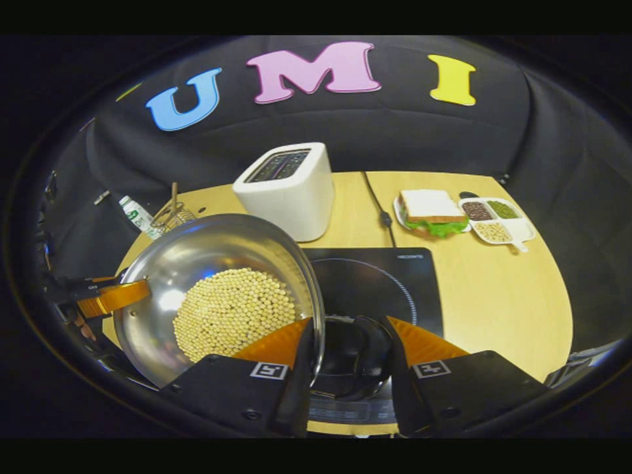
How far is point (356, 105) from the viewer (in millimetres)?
405

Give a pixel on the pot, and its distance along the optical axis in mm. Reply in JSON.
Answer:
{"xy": [214, 253], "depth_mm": 229}

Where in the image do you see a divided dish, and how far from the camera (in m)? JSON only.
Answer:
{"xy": [498, 220], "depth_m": 0.282}

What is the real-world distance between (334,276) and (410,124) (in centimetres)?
51.0

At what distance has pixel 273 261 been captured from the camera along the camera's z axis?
0.207 metres

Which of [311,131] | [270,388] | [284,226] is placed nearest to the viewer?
[270,388]

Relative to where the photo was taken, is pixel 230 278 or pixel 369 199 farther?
pixel 369 199

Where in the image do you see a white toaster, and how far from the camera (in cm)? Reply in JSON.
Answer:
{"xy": [287, 184], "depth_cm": 25.3}

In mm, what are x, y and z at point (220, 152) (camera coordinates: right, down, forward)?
(-361, -351, 583)

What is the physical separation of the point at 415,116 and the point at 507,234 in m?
0.418

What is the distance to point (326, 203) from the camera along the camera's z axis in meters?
0.347

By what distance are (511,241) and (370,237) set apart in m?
0.300

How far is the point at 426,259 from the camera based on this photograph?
243mm

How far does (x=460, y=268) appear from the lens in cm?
24.2

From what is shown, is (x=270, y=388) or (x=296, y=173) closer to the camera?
(x=270, y=388)

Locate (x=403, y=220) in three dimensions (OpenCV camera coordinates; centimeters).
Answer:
(15.2, -3.6, 32.4)

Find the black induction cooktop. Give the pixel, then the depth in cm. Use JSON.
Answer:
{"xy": [386, 276], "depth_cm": 23.6}

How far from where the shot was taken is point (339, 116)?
0.445 meters

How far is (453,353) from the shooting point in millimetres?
63

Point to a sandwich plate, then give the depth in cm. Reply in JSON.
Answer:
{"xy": [432, 214], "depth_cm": 27.8}

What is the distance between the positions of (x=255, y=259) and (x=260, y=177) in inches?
5.69

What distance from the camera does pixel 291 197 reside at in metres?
0.269
